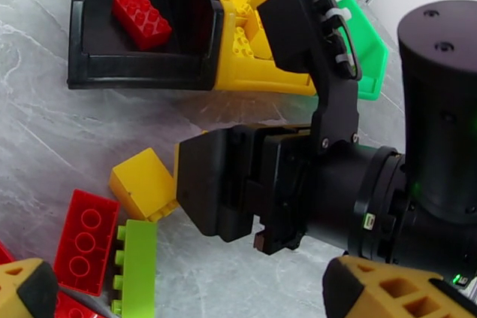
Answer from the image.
In image coordinates, the gripper lies on the following side of the green brick located at (136, 268): right.
For the black bin located at (125, 73) to line up with the gripper, a person would need to move it in this view to the right.
In image terms, the vertical direction the yellow block located at (142, 184) must move to reach the green brick located at (136, 268) is down.
Best lateral move for the gripper to line up with the yellow block located at (142, 184): left.
The correct sideways move for the gripper to line up with the loose red brick located at (86, 241) is to the left.
Vertical direction of the yellow block located at (142, 184) from the loose red brick located at (86, 241) in the frame: up
Considering only the image's vertical axis, the way the yellow block located at (142, 184) lies from the black bin located at (125, 73) is down.
